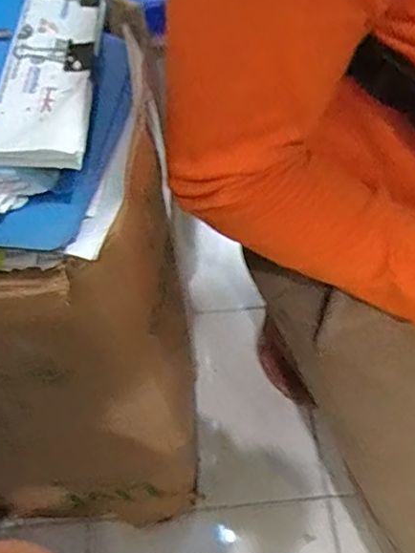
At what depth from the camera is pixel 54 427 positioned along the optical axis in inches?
20.19

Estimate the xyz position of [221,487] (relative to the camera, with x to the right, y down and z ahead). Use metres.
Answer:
(0.018, 0.272, 0.722)

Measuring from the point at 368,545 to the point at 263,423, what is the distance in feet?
0.659

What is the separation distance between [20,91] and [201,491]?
1.721 feet

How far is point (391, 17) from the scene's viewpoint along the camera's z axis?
0.369 meters

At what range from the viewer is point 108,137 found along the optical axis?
1.354ft

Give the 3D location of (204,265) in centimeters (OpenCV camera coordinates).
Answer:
(-0.5, -1.6, 92.7)

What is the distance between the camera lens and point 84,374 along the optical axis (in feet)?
1.477

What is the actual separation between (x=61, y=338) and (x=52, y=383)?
2.74 inches

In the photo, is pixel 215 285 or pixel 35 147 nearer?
pixel 35 147

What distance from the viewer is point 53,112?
36.7cm

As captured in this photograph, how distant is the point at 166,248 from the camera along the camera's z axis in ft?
1.597

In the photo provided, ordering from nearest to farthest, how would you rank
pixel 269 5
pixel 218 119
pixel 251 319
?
1. pixel 269 5
2. pixel 218 119
3. pixel 251 319

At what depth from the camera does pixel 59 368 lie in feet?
1.440

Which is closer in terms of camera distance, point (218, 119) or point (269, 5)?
point (269, 5)

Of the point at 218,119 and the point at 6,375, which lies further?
the point at 6,375

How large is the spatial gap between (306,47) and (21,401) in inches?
13.40

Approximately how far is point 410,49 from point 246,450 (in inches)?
20.67

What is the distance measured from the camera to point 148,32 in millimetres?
508

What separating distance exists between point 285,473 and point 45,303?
0.488 metres

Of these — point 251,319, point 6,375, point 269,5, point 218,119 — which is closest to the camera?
point 269,5

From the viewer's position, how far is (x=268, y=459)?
74.0 centimetres

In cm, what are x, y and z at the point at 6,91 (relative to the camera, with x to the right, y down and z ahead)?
(-12.2, -11.1, 37.3)
